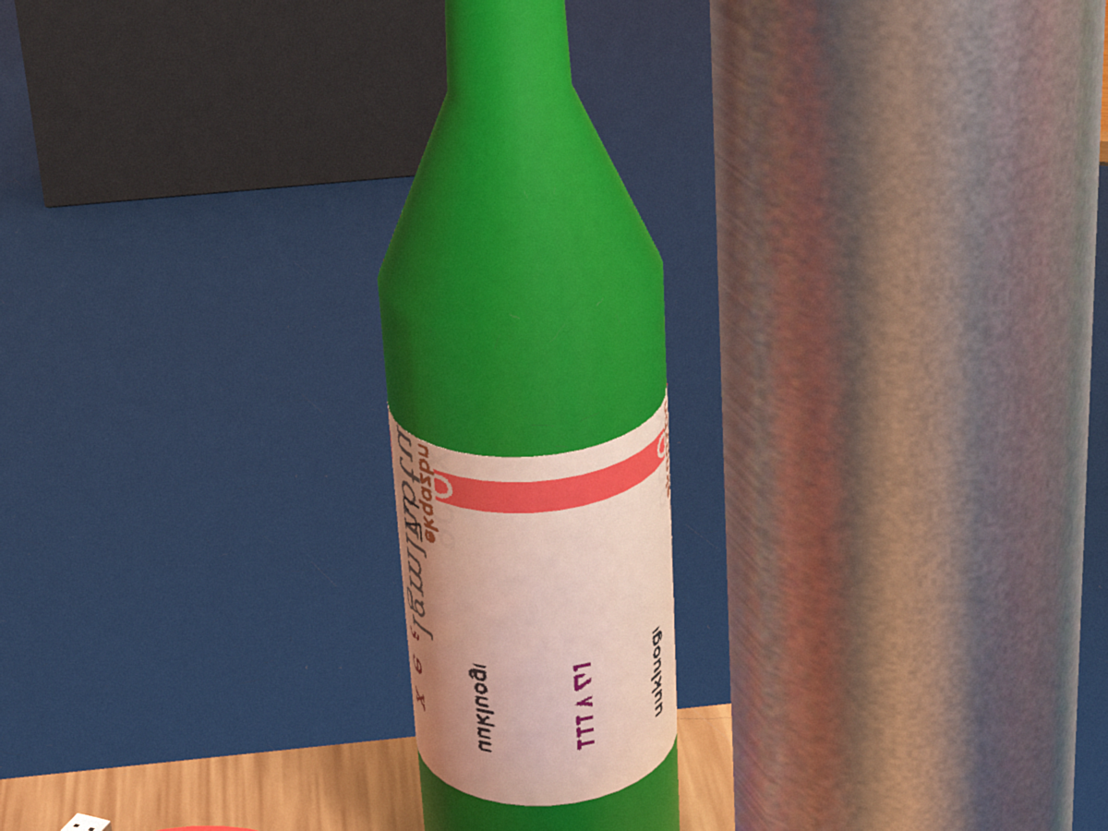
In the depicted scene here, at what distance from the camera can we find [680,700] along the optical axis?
221.6cm

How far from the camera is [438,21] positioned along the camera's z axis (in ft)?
10.61

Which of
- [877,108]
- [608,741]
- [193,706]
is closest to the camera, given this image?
[877,108]

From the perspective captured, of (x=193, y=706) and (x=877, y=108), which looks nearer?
(x=877, y=108)

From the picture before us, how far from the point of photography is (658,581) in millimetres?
705

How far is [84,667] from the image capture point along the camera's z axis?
90.91 inches

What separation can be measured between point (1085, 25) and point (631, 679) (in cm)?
38.2

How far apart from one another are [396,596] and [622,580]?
171.4 cm

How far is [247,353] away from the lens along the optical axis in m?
2.88

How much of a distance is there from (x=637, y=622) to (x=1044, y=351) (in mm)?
346

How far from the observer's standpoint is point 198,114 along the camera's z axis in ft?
10.67

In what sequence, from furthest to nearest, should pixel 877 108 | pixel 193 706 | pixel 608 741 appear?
pixel 193 706 > pixel 608 741 > pixel 877 108

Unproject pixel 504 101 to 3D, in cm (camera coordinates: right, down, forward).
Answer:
(-1.2, -7.9, 64.3)

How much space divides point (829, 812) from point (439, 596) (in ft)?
1.01

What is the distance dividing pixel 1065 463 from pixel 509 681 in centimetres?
33.7

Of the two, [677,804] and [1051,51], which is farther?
[677,804]

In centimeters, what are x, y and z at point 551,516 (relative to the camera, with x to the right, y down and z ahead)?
(-0.1, 2.7, 67.3)

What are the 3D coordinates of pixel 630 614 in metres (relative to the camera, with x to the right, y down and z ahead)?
(0.021, 0.054, 0.697)

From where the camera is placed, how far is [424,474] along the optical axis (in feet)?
2.23

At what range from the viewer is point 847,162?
0.35 m

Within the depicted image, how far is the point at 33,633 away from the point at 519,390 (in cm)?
178.5

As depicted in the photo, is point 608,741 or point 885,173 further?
point 608,741

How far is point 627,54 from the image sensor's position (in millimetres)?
3711
